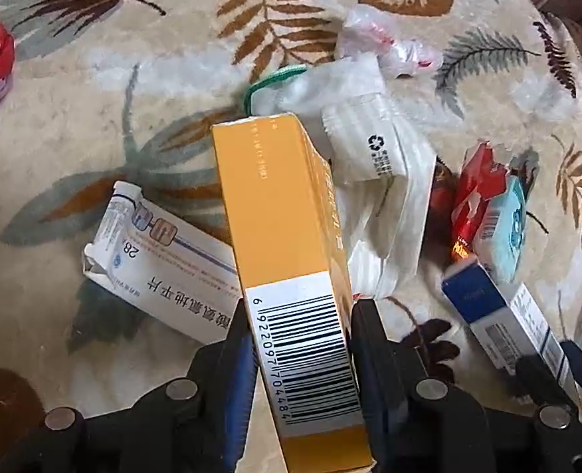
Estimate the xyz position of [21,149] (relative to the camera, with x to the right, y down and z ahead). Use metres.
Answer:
(-0.151, -0.045, 0.188)

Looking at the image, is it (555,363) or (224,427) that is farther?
(555,363)

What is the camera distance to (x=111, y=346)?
17.7 cm

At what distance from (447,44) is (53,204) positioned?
0.385 meters

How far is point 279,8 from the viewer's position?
0.297 meters

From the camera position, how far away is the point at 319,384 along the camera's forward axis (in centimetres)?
10.0

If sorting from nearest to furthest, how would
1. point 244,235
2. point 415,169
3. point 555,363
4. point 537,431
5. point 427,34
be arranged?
point 537,431, point 244,235, point 415,169, point 555,363, point 427,34

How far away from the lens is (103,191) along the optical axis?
7.81 inches

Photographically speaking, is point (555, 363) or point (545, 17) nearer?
point (555, 363)

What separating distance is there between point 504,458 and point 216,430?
0.182 ft

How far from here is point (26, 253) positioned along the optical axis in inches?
6.85

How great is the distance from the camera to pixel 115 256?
171mm

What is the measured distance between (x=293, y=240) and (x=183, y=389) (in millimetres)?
46

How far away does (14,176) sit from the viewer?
0.183 m

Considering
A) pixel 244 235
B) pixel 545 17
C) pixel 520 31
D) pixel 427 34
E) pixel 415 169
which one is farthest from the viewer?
pixel 545 17

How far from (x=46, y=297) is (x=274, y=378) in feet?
0.442

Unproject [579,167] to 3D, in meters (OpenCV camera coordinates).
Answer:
(0.329, -0.073, 0.379)

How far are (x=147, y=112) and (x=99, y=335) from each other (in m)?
0.127

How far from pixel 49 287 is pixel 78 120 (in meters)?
0.095

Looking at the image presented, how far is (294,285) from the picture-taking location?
10.3 centimetres

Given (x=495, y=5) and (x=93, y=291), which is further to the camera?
(x=495, y=5)

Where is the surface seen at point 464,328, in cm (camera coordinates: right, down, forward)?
(11.6, 6.4, 25.3)

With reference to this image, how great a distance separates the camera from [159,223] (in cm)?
19.4
